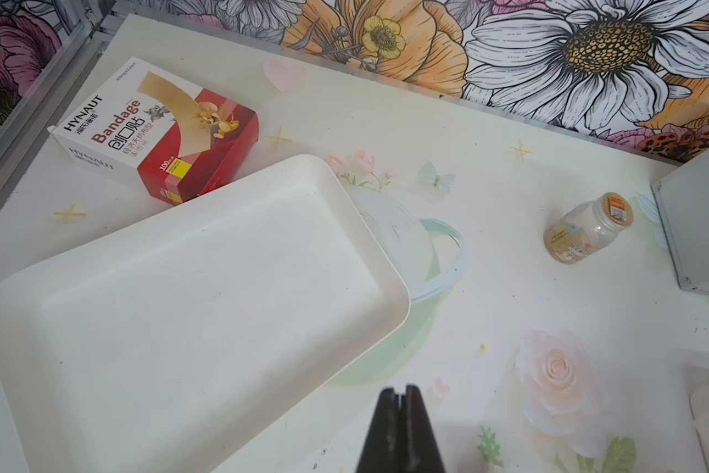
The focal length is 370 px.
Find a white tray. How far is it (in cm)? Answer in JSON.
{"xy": [18, 293], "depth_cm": 27.2}
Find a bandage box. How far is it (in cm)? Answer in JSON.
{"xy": [155, 133], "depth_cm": 34.0}
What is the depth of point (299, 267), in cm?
36.2
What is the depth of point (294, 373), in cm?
31.9
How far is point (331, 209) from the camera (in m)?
0.40
